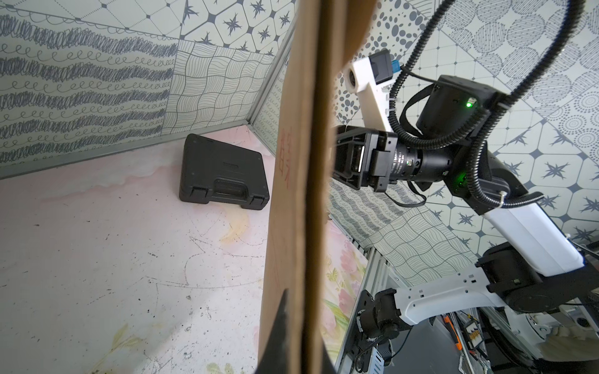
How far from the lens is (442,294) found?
1.423ft

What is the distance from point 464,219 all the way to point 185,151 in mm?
853

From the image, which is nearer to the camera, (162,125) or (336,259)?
(162,125)

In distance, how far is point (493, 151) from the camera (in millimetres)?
573

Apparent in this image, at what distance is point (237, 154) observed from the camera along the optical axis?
646mm

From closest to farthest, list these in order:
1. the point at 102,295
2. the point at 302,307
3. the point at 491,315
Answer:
the point at 302,307 → the point at 102,295 → the point at 491,315

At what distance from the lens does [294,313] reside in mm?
67

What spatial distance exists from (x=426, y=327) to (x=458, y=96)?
798 millimetres

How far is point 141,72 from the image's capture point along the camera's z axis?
18.02 inches

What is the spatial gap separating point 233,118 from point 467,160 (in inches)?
31.10

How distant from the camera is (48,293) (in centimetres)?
32.3

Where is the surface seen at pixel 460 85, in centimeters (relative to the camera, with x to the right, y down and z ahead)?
(18.1, -10.0, 23.0)

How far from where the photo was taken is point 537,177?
21.60 inches

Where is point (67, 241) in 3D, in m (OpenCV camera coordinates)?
(-0.402, 0.098, 0.369)

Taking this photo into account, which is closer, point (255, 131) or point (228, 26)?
point (228, 26)

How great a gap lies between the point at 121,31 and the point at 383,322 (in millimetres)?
781

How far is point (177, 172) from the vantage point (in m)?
0.570

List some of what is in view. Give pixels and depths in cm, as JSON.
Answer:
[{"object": "black case", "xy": [224, 171], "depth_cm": 57.4}]
